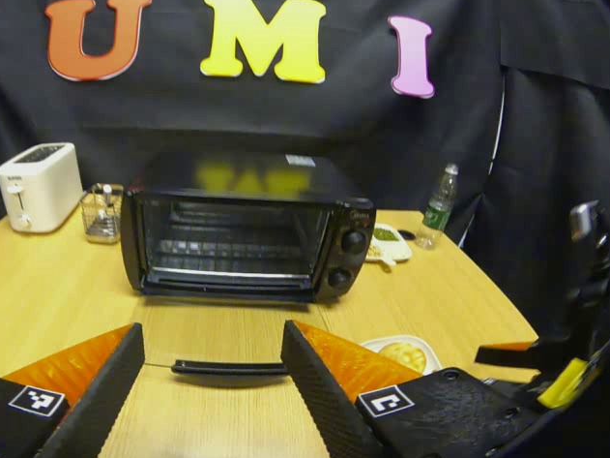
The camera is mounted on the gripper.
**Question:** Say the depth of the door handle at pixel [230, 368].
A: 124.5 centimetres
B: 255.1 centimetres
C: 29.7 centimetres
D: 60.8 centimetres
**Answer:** C

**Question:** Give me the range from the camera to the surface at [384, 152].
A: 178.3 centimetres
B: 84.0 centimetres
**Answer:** B

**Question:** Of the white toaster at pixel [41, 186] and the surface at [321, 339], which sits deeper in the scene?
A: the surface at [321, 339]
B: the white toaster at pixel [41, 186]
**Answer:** B

